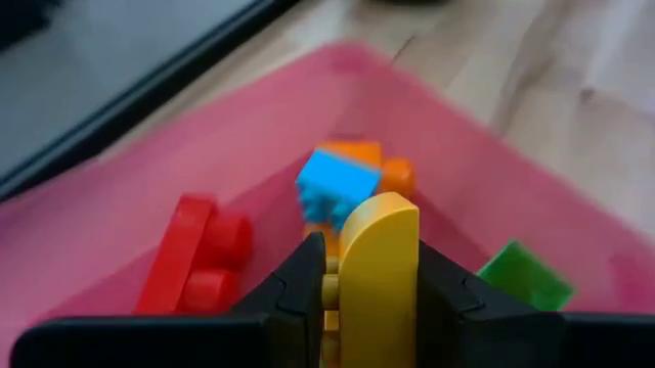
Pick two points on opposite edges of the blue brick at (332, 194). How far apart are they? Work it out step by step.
Physical span ≈ 2.9 cm
Edges: (323, 222), (345, 159)
Span in the image = sqrt((345 - 323)^2 + (222 - 159)^2) = 67 px
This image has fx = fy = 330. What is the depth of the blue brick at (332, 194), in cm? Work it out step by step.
Distance = focal length * physical span / span in the image = 330 * 2.9 / 67 = 14.3 cm
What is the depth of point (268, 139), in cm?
23.2
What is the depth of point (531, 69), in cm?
27.0
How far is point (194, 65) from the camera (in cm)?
27.5
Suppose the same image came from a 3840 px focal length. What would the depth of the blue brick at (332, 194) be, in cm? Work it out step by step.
Distance = focal length * physical span / span in the image = 3840 * 2.9 / 67 = 166.2 cm
